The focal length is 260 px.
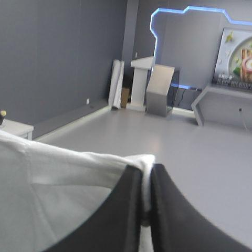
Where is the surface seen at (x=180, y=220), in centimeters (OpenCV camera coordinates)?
(1.6, 2.7, 7.5)

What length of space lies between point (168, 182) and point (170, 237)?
0.113 feet

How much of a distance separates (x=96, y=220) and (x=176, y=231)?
23 millimetres

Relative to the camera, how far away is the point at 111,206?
0.276 ft

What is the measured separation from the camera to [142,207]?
109 mm

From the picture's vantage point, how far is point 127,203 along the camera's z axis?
0.086 m

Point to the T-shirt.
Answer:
(37, 199)

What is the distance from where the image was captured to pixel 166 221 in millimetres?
74

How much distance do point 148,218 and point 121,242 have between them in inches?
1.85

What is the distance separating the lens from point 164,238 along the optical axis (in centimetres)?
6.7

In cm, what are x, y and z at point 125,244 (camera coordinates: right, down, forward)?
(0.0, 2.8, 6.4)

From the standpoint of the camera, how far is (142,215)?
10.9 centimetres

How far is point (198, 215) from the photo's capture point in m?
0.078

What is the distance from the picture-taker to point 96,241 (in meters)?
0.065
